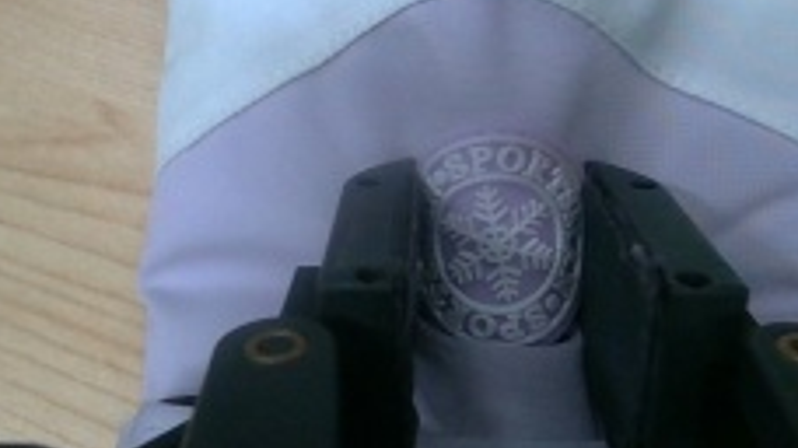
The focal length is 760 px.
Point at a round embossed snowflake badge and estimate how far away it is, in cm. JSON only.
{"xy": [502, 183], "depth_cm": 9.5}
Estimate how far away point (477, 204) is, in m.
0.094
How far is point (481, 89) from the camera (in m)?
0.094
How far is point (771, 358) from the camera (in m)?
0.067
